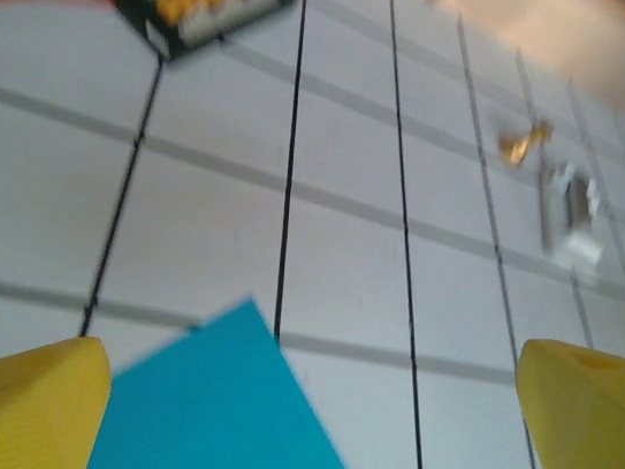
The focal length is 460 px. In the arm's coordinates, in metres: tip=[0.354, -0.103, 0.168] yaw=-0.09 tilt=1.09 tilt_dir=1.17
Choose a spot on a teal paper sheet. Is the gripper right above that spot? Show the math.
Teal paper sheet: at (216, 400)
Going straight down, the gripper lands at: (140, 420)
Offset right in the image ≈ 0.036 m
Offset up in the image ≈ 0.011 m
Image right, in the arm's axes = (cos(yaw), sin(yaw)) = (cos(-0.09), sin(-0.09)) = (0.996, -0.090)
Image up, in the arm's axes = (-sin(yaw), cos(yaw)) = (0.090, 0.996)
Move = offset right × image right + offset up × image up = 0.036 × (0.996, -0.090) + 0.011 × (0.090, 0.996) = (0.037, 0.008) m
New position = tip + move = (0.354, -0.103) + (0.037, 0.008) = (0.391, -0.095) m
Length of the move = √(0.037² + 0.008²) = 0.038 m
Lined up (within 0.02 m)? 0.038 ≥ 0.02, so no
